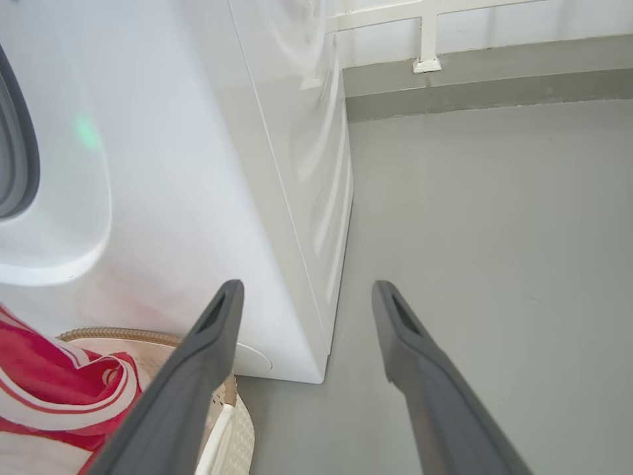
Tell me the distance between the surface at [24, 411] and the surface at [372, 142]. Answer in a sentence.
The distance is about 31 inches.
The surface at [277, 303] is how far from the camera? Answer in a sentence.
It's roughly 11 inches from the lens.
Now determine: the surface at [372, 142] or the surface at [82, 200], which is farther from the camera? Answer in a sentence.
It would be the surface at [372, 142].
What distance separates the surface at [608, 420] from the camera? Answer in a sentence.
It's 14 inches away.
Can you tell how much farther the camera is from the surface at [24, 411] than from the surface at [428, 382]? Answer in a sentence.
I'd say 6 inches.
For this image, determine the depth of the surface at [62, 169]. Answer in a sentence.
That's 9 inches.
